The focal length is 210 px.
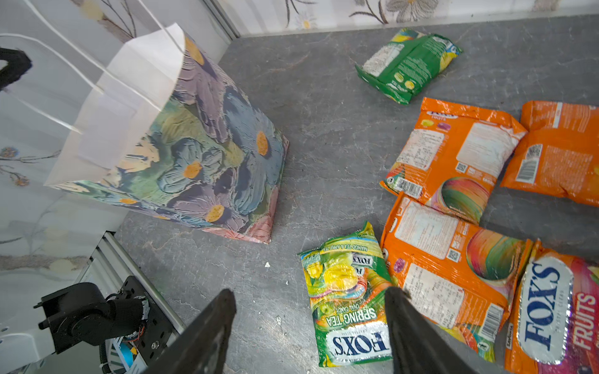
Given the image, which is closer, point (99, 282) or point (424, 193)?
point (424, 193)

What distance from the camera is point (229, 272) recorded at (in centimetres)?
42.3

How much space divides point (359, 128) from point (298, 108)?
161 millimetres

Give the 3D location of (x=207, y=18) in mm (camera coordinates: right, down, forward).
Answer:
(-300, -520, 696)

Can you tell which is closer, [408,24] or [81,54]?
[408,24]

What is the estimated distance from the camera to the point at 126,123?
310 millimetres

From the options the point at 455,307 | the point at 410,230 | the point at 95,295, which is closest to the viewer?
the point at 455,307

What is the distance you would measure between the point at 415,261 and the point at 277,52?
23.45 inches

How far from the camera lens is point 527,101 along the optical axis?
0.29m

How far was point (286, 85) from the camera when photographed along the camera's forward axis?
0.53 m

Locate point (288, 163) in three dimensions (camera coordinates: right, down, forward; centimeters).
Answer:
(-2.2, -4.8, 44.9)

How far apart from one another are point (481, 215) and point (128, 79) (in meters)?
0.51

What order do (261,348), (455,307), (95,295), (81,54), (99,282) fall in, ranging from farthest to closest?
(99,282) → (81,54) → (95,295) → (261,348) → (455,307)

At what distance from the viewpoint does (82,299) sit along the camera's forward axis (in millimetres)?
376

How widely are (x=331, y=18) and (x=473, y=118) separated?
445 mm

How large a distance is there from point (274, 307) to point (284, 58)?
559mm

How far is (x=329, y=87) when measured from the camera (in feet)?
1.54

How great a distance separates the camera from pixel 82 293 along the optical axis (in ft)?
1.26

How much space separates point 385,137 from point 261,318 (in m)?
0.36

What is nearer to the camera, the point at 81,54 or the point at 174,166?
the point at 174,166

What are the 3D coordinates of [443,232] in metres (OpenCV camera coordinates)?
(0.181, 0.053, 0.263)

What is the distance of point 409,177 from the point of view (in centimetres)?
30.8

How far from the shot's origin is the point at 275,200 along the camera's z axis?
41.4 centimetres
